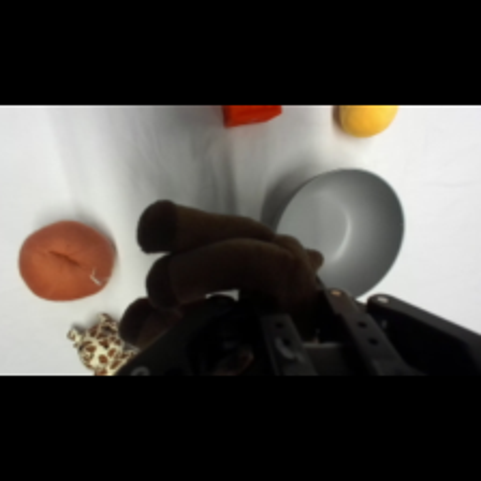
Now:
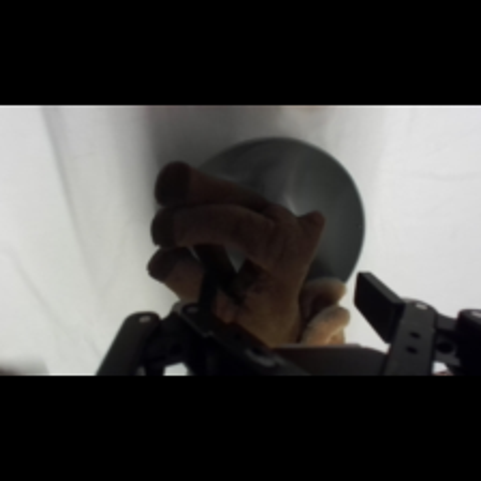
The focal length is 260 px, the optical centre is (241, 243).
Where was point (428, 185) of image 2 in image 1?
[437, 191]
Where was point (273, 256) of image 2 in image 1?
moved
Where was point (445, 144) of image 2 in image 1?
[447, 162]
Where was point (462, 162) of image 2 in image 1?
[460, 173]
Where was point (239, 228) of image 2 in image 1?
moved
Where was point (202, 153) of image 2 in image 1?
[282, 179]
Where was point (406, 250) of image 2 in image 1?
[426, 240]
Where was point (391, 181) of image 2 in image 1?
[411, 190]
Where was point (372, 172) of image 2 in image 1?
[397, 185]
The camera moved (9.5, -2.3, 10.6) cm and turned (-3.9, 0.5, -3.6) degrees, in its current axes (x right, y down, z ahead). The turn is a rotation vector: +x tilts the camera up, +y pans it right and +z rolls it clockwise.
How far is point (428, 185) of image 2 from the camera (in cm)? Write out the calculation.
Same point in image 1: (437, 191)
Lens distortion: small
Without the rotation = (437, 191) rotated by (3.9, -0.5, 3.6) degrees = (440, 185)
Disparity in x = 440 - 428 = 12 px
Pixels from centre = 440 - 241 = 199 px
Depth = (focal length * move right - pixels from centre * move ahead) / disparity = (260 * 9.5 - 199 * 10.6) / 12 = (2470 - 2109.4) / 12 = 360.6 / 12 = 30.1 cm
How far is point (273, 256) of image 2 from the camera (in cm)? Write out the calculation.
Same point in image 1: it moved, so can't triangulate
Depth by eye ~ 14.1 cm
